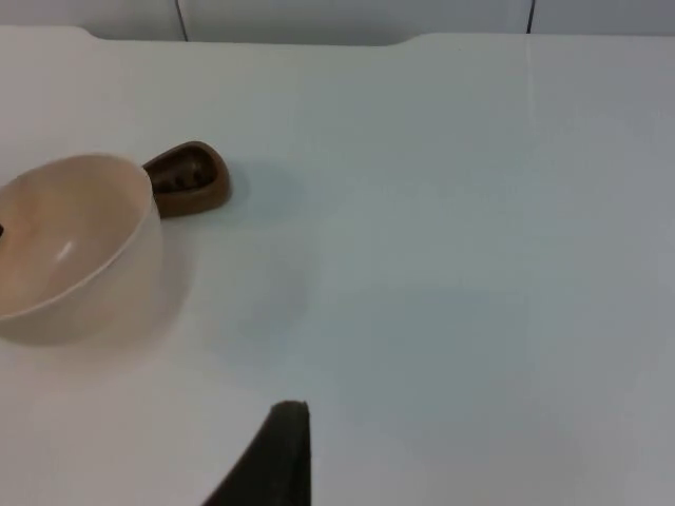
Please give distance of the cup near <188, 179> from the point at <598, 320>. Report lengths in cm. Round it. Spell it out.
thirty-five centimetres
The point at <237, 281> is how far from the camera in cm? Round it. Spell it out.
fifty-one centimetres
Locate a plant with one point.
not in frame
Find a bowl and give the pixel.
<74, 242>
